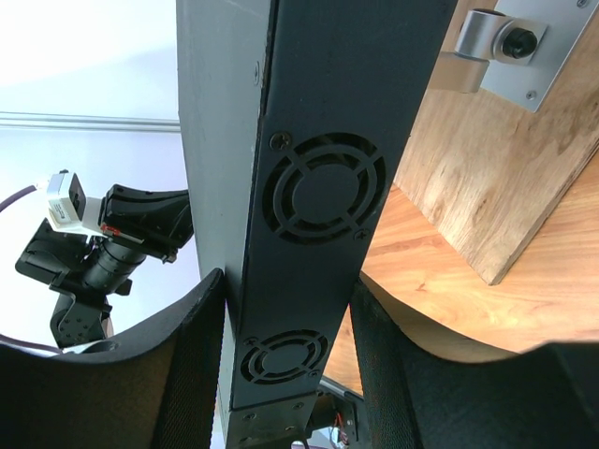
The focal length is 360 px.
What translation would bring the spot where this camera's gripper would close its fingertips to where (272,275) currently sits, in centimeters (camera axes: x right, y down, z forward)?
(-0.6, -0.4, -3.5)

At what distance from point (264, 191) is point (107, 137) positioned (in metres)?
1.101

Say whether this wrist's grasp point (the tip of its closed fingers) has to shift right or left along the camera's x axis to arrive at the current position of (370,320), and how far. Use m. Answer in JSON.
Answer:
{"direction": "right", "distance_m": 0.020}

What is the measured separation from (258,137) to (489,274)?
1.254 feet

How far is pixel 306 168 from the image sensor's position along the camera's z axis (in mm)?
94

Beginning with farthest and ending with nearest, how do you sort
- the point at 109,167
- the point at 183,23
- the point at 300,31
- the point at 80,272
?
the point at 109,167, the point at 80,272, the point at 183,23, the point at 300,31

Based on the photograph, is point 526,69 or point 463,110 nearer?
point 526,69

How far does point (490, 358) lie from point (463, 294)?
1.462 feet

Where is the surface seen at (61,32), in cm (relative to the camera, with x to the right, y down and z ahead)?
(-44.9, -36.5, 68.6)

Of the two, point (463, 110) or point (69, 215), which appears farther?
point (463, 110)

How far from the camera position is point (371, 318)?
90 mm

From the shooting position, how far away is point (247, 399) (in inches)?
6.10

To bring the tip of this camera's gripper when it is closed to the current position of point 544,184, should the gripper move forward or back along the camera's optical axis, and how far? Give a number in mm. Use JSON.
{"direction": "forward", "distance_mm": 178}

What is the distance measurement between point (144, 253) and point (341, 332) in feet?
1.531

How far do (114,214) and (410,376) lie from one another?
40.5 centimetres

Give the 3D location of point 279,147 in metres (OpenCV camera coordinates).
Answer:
(-0.004, -0.018, 0.088)

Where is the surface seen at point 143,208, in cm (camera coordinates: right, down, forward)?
(-17.5, -1.7, 41.7)

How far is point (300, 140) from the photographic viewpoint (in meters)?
0.089

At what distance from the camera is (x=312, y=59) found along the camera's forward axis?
0.077m

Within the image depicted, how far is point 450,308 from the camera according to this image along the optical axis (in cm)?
46.1

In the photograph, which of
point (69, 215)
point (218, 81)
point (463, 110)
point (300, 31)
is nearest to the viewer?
point (300, 31)

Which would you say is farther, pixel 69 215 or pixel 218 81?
pixel 69 215

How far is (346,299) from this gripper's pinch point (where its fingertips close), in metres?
0.026

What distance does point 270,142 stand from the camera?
86 mm

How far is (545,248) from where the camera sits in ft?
1.119

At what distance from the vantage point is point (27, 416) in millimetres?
37
